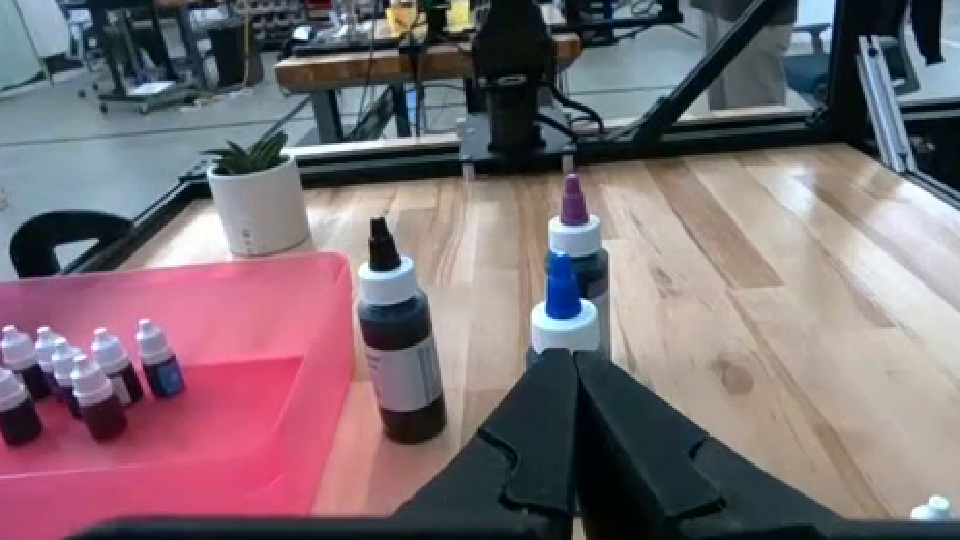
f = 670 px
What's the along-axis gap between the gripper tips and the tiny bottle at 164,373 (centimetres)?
26.4
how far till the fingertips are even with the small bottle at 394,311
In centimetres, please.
20.7
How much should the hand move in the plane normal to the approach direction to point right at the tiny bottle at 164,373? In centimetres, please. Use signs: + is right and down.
(-22.9, 14.4)
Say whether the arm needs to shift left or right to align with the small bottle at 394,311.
left
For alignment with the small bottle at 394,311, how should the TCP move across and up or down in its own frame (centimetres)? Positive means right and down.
(-7.3, 7.7)
